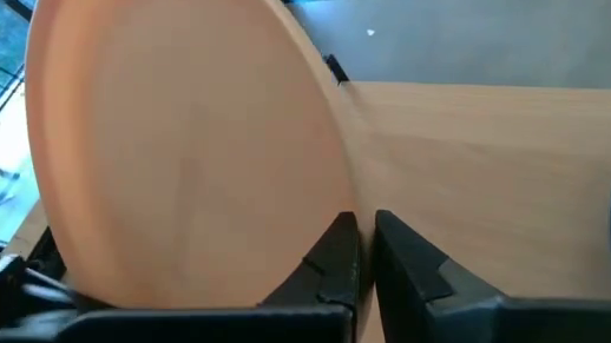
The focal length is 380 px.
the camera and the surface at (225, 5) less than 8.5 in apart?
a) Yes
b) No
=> a)
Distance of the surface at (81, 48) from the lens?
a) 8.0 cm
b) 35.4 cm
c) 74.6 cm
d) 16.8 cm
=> d)
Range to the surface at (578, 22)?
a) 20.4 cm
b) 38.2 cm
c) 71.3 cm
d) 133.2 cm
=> d)
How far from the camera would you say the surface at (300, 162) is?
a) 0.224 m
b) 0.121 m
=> b)
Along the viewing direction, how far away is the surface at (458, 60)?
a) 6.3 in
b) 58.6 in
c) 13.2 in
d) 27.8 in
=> b)
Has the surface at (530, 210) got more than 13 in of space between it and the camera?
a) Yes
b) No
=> b)
